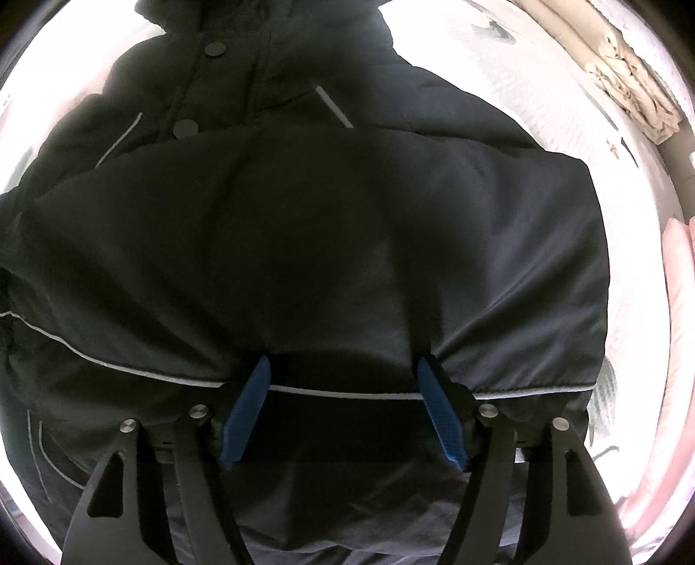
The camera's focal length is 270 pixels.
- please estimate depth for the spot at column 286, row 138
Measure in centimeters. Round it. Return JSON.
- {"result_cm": 10}
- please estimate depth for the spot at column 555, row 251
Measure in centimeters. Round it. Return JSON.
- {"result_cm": 11}
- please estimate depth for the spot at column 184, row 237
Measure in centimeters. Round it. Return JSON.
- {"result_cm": 10}
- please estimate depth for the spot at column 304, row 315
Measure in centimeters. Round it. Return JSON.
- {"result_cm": 11}
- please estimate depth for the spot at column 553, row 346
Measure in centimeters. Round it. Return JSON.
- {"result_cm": 11}
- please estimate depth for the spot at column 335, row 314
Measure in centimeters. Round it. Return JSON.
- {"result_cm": 11}
